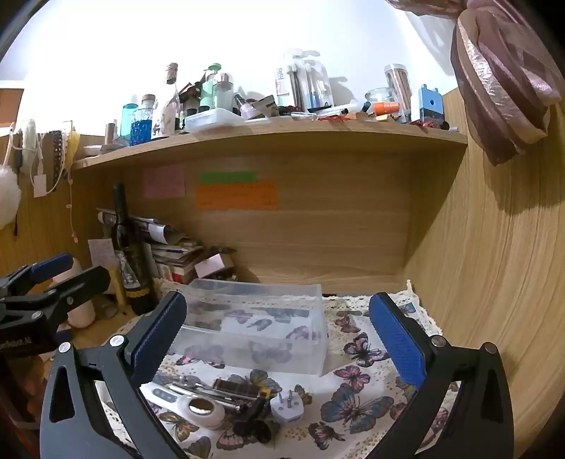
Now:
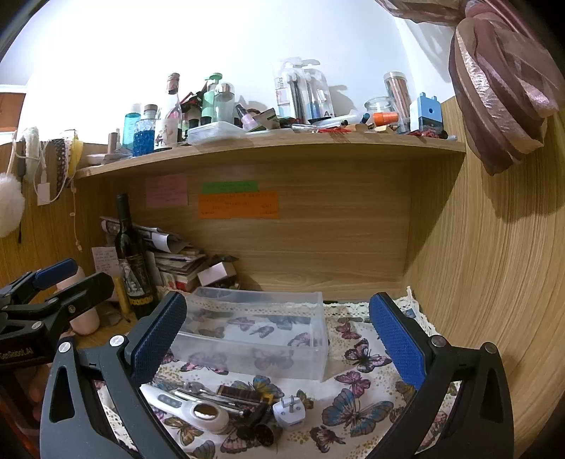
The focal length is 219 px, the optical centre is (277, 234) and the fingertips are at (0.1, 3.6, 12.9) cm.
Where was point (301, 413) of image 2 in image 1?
[300, 408]
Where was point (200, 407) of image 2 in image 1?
[196, 402]
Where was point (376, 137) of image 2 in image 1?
[377, 126]
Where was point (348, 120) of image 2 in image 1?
[348, 109]
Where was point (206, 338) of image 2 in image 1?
[203, 330]
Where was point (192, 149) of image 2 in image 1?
[190, 137]
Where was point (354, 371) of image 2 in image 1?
[353, 365]
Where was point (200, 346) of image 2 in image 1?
[196, 339]
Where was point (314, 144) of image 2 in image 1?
[314, 132]
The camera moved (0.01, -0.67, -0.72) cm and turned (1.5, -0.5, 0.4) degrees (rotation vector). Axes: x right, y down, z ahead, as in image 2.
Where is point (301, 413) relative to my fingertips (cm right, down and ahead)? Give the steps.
In image 1: (300, 408)
Lens distortion: too large to triangulate
Depth ≈ 19.4 cm
Right of the camera ≈ 3.0 cm
Down from the camera ≈ 21.3 cm
From the fingertips = (right, down, depth) - fingertips = (3.0, 21.3, 19.4) - (0.1, 3.6, 12.9) = (2.9, 17.7, 6.5) cm
Between the fingers? no
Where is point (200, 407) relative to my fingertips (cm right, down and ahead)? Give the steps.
In image 1: (196, 402)
Lens distortion: too large to triangulate
Depth ≈ 19.5 cm
Right of the camera ≈ -9.5 cm
Down from the camera ≈ 21.5 cm
From the fingertips = (right, down, depth) - fingertips = (-9.5, 21.5, 19.5) - (0.1, 3.6, 12.9) = (-9.6, 17.9, 6.6) cm
Between the fingers? no
